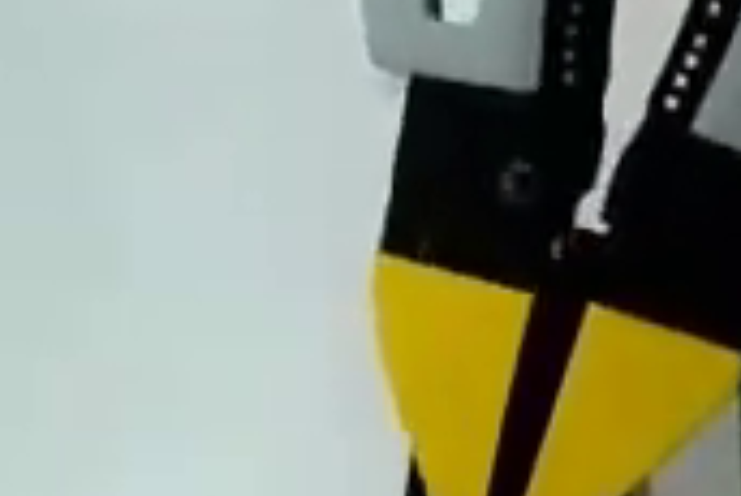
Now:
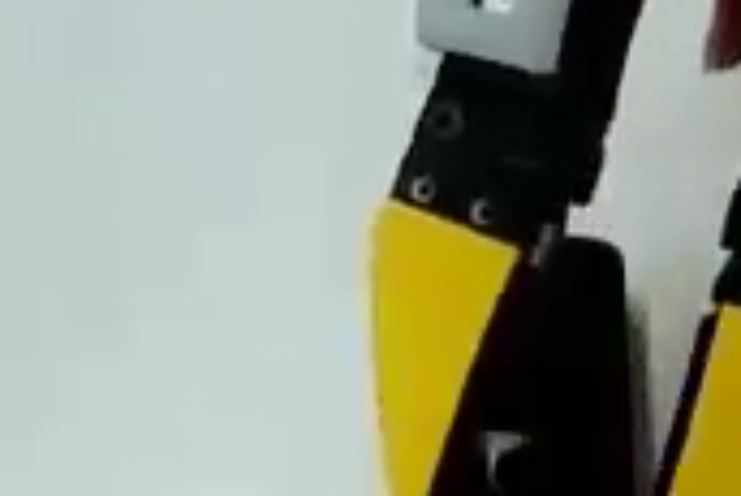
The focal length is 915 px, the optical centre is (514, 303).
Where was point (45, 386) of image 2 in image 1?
[3, 394]
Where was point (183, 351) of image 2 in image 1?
[138, 352]
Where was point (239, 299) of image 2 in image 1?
[191, 298]
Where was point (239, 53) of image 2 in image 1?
[183, 51]
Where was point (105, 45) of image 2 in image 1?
[50, 48]
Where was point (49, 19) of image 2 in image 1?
out of view
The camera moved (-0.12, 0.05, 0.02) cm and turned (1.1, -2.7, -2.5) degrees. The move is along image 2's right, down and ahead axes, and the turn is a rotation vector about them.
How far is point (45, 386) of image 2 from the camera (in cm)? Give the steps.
Match in image 1: (3, 394)
Lens distortion: too large to triangulate
Depth by eye: about 18.5 cm
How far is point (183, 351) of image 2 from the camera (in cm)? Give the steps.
Match in image 1: (138, 352)
Lens distortion: too large to triangulate
Depth by eye: about 19.4 cm
